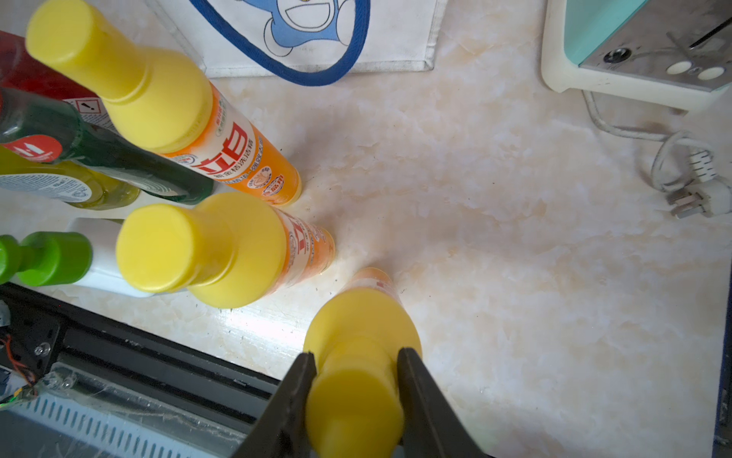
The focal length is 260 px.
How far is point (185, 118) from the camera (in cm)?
13.4
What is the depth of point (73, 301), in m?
0.340
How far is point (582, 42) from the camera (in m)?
0.267
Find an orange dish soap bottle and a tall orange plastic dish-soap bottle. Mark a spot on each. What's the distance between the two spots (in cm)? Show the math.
Orange dish soap bottle: pixel (230, 249), depth ~ 10.2 cm
Tall orange plastic dish-soap bottle: pixel (169, 110), depth ~ 12.9 cm
Difference in the image plane ~ 7.6 cm
Depth difference = 12.9 - 10.2 = 2.7 cm
Straight-line distance = sqrt(difference in the image plane**2 + depth difference**2) = sqrt(7.6**2 + 2.7**2) = 8.1 cm
